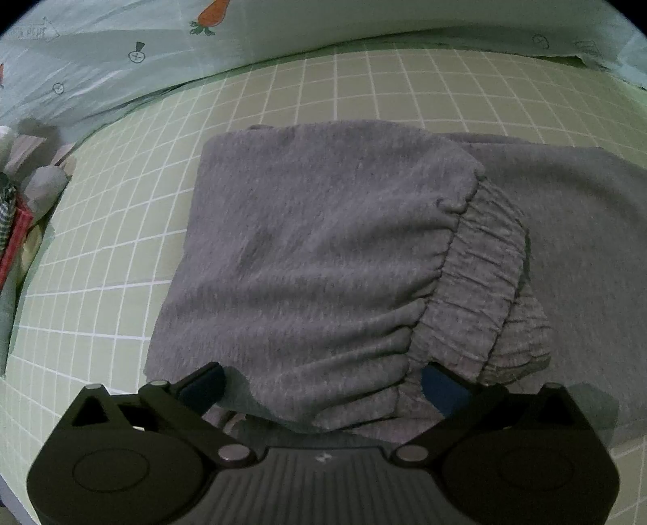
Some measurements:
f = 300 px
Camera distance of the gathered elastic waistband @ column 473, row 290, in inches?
About 4.9 inches from the camera.
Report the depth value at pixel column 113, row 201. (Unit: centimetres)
Close to 26.8 centimetres.
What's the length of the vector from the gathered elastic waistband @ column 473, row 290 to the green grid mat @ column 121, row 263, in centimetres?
Best guess: 27.0 centimetres.
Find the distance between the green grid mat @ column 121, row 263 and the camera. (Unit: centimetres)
It's about 22.3 centimetres away.
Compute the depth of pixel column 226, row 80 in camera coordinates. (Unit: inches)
Close to 12.1 inches.
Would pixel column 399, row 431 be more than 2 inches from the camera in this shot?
yes
